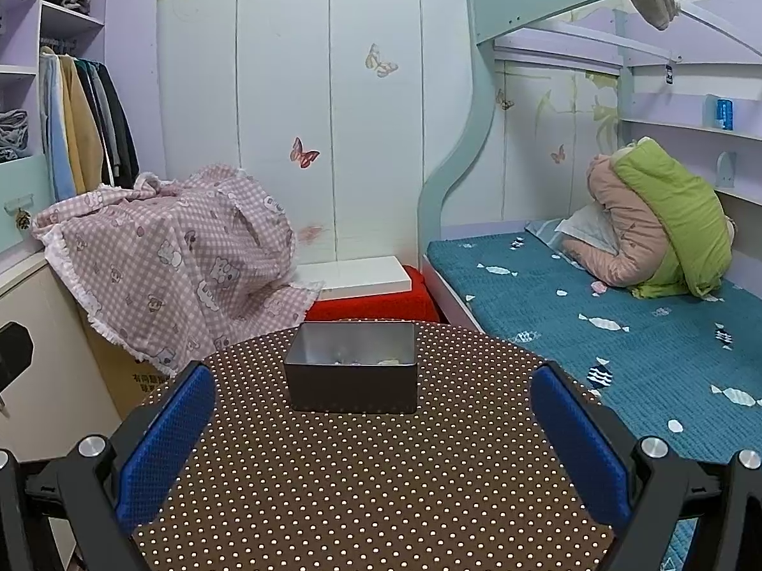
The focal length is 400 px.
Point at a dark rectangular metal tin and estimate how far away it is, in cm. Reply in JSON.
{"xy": [351, 369], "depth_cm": 39.3}
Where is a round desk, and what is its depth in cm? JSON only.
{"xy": [373, 509], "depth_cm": 28.9}
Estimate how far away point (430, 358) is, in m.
0.510
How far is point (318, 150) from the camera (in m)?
1.619
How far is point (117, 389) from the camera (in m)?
1.060
